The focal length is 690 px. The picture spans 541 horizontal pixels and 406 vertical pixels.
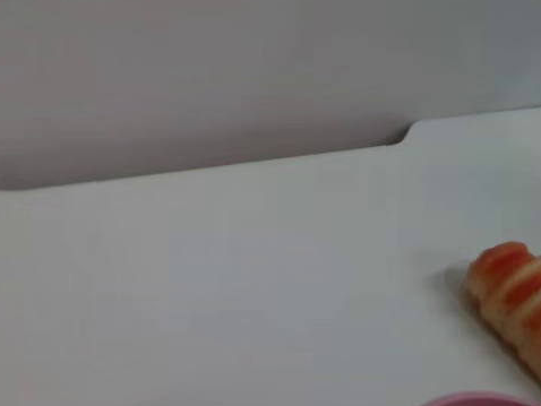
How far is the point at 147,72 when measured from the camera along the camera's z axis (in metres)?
0.380

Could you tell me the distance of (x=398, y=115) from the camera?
563 mm

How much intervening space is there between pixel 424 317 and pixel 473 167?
7.61 inches

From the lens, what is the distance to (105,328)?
312 mm

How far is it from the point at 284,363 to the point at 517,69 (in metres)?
0.397

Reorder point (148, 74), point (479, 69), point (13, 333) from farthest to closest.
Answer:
point (479, 69) > point (148, 74) > point (13, 333)

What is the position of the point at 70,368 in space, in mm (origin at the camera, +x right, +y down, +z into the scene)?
(-85, 70, 290)

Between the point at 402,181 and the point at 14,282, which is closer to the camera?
the point at 14,282

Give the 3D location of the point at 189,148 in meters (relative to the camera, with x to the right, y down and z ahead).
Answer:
(-0.053, -0.036, 0.448)

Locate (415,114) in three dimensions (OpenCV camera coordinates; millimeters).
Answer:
(119, -73, 576)

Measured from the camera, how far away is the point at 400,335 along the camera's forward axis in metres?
0.381

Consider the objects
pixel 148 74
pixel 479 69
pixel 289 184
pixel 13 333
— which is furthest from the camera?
pixel 479 69

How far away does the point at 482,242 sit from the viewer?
1.572ft

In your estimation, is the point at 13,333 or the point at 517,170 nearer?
the point at 13,333

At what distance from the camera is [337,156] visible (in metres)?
0.495

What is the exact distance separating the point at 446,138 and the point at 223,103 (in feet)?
0.737

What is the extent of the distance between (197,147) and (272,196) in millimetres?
62

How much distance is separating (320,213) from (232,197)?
59 mm

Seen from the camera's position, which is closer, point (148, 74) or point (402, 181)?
point (148, 74)

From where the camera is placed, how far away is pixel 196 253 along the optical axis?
1.212 feet

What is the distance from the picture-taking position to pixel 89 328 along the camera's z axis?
30.9 cm

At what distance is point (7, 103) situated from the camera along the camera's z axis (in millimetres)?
343

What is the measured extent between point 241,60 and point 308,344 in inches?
6.84
